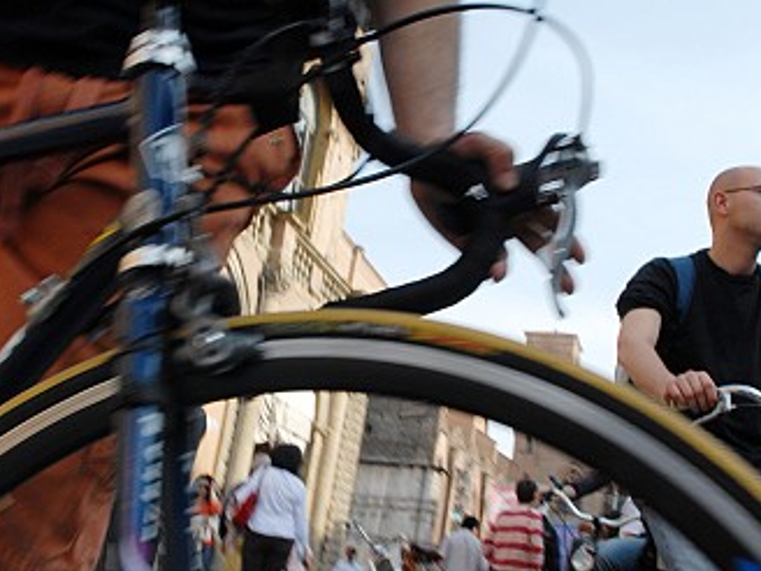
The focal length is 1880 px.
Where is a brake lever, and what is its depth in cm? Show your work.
Pixel: (557, 200)
Endpoints: (560, 316), (562, 135)
Size in the image = √((562 − 560)² + (316 − 135)²) = 181 px
Actual size ≈ 11.8 cm
Depth = focal length × actual size ÷ size in the image = 1880 × 11.8 ÷ 181 = 122.6 cm
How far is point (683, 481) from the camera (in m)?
0.966
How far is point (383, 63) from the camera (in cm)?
139.8
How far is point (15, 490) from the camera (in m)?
1.141
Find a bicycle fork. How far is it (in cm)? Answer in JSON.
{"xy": [154, 518], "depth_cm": 114.2}
